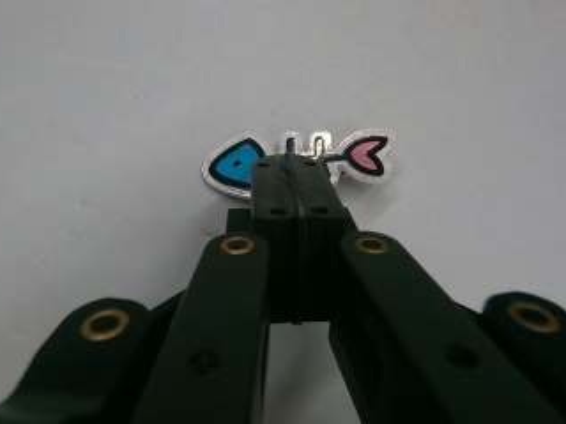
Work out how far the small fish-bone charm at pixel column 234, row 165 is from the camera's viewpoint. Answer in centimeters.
11.6

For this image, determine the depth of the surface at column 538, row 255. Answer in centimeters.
11.8

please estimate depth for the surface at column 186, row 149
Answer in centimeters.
11.8

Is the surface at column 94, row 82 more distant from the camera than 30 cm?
no

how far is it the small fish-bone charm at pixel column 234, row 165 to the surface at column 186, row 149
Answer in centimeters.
1.6

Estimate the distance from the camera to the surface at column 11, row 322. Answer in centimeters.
9.0

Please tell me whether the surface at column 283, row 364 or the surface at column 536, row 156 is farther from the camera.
surface at column 536, row 156

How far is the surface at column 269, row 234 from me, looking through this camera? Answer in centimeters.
7.9

